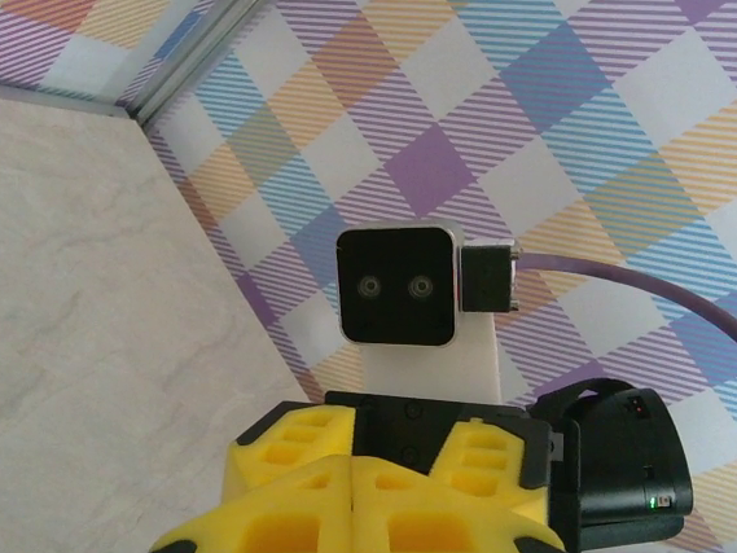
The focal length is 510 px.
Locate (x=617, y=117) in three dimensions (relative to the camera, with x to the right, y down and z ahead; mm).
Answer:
(278, -178, 583)

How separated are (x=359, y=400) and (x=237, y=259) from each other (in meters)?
0.633

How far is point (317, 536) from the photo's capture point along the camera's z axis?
0.067 meters

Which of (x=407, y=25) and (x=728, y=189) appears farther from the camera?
(x=407, y=25)

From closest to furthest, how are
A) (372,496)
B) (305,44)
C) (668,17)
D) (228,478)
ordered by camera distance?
(372,496) → (228,478) → (668,17) → (305,44)

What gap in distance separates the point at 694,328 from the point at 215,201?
66.0 cm

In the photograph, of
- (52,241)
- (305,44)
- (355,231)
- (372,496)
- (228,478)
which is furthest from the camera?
(305,44)

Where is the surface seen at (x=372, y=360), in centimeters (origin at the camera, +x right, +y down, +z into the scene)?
(0.1, 3.2, 19.0)

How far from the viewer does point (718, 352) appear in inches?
23.08

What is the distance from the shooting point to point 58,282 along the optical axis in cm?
47.7

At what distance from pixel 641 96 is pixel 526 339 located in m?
0.308

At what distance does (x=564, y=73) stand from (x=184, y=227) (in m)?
0.509

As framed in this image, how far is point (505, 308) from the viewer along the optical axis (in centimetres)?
16.9

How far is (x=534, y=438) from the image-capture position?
0.457 ft

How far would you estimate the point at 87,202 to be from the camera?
564 millimetres

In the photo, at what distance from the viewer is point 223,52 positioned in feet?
2.391

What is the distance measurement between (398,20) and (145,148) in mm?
384

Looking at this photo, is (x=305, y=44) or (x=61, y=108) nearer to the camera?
(x=61, y=108)

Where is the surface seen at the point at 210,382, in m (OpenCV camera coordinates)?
(-0.179, 0.121, 0.566)

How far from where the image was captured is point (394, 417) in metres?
0.173

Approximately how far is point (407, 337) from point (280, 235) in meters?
0.593

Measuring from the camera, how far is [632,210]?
591 mm

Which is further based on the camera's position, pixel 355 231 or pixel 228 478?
pixel 355 231
